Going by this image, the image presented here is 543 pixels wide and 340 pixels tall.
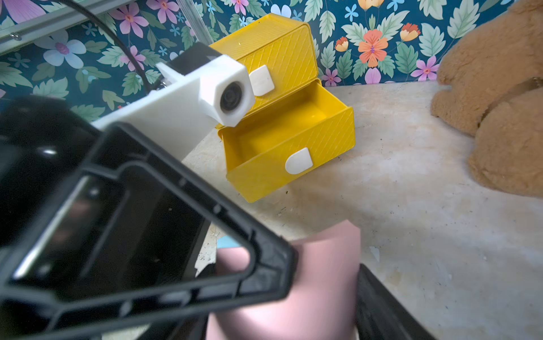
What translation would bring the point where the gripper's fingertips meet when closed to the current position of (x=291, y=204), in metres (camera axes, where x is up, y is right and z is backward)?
(-0.016, 0.021, -0.255)

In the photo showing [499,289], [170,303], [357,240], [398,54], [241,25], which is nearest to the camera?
[170,303]

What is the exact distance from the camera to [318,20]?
1.662 ft

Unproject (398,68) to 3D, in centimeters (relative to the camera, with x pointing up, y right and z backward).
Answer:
(23.1, 30.1, -48.4)

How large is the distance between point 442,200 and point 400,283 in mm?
127

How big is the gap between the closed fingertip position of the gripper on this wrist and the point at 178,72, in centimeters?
10.9

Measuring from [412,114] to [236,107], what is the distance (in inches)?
16.27

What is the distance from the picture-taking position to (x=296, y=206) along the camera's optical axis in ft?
1.128

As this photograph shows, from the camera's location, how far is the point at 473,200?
9.97 inches

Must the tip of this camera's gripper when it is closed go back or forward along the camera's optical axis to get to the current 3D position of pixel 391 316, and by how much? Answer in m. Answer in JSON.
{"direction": "back", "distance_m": 0.033}

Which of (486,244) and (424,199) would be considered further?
(424,199)

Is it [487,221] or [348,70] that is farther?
[348,70]

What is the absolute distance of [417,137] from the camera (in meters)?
0.348

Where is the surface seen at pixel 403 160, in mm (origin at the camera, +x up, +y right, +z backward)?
(8, 213, -327)

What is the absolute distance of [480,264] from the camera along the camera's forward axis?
21.1cm

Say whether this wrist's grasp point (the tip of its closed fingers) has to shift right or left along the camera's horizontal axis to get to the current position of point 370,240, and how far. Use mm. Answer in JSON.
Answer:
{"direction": "right", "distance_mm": 126}

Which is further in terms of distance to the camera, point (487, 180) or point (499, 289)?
point (487, 180)

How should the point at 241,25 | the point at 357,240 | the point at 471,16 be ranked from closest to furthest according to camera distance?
the point at 357,240
the point at 471,16
the point at 241,25

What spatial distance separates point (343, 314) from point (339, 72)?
60.2 centimetres

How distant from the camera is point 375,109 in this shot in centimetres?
43.8

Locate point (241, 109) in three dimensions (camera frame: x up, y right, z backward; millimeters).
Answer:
(31, -22, -110)

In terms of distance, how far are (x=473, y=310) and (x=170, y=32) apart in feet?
3.030

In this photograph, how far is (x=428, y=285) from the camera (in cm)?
21.5

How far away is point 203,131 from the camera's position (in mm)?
111

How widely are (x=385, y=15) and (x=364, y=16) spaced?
0.150ft

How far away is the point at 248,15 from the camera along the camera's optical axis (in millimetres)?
592

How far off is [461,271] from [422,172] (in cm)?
13.6
